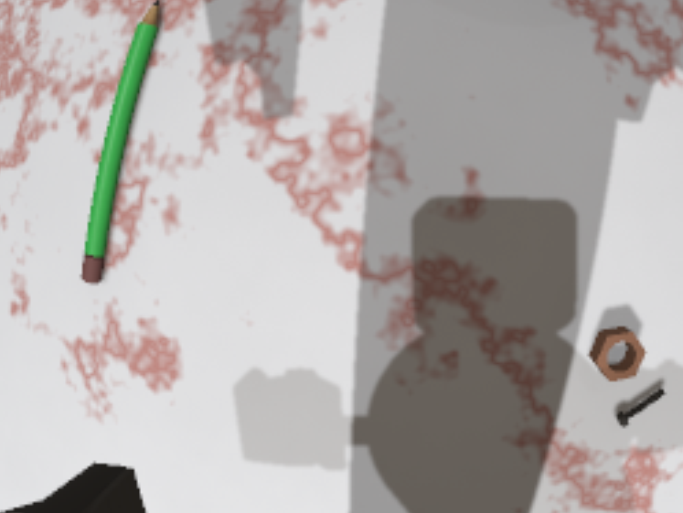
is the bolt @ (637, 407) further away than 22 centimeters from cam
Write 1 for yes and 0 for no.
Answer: 0
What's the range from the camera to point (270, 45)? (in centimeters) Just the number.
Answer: 15.8
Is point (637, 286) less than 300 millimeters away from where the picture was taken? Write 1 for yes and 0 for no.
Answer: 1
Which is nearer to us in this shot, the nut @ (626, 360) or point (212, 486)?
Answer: nut @ (626, 360)
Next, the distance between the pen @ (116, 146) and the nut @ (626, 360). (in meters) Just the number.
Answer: 0.190
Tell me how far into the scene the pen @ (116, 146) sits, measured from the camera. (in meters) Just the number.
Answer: 0.163
